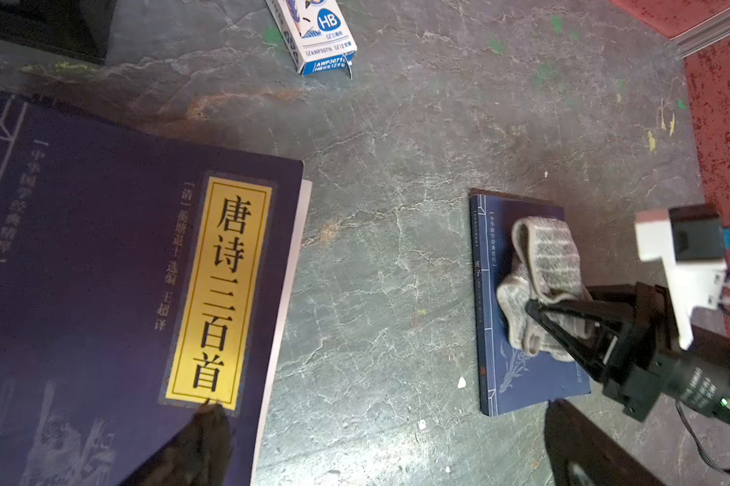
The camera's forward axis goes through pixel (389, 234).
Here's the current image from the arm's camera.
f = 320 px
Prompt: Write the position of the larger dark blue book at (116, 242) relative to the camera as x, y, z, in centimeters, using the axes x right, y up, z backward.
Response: (-11.6, -0.3, -13.8)

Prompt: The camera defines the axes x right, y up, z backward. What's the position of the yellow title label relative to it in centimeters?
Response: (-7.8, -5.1, -14.0)

